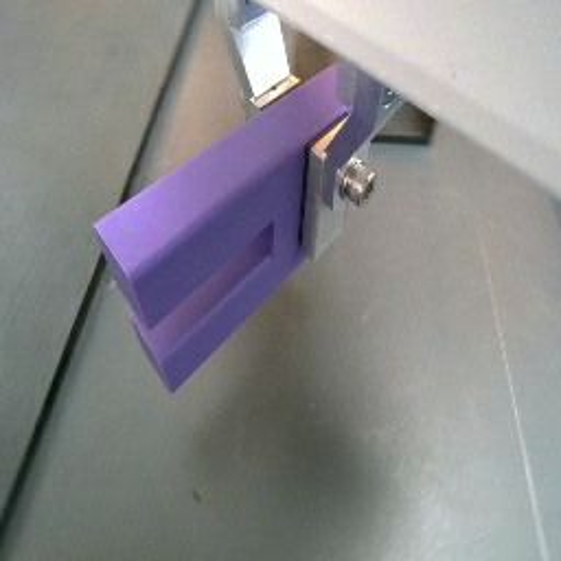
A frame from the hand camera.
The additional distance from the camera to the surface at (x=557, y=242), beyond the surface at (x=257, y=97), is 7.6 centimetres.
The surface at (x=470, y=380) lies at roughly 18.5 centimetres from the camera.
The distance from the camera to the surface at (x=432, y=445) comes out to 17.2 centimetres.
Along the optical axis, the surface at (x=187, y=47) lies beyond the surface at (x=439, y=522) by 18.3 centimetres.
The surface at (x=557, y=242) and the surface at (x=257, y=97) sit about 20.8 centimetres from each other.
